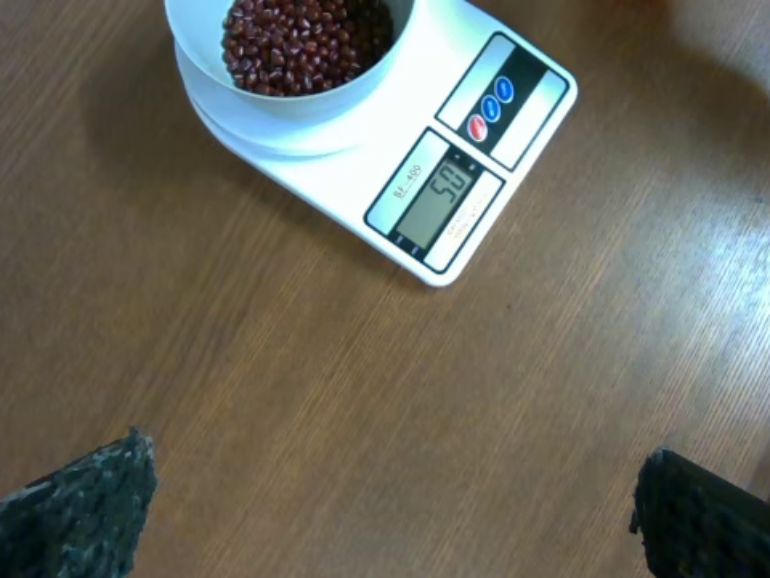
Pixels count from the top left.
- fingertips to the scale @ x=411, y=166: 22.6 centimetres
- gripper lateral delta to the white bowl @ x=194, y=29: left: 10.3 centimetres
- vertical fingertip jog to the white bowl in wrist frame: up: 7.5 centimetres
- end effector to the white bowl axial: 21.7 centimetres
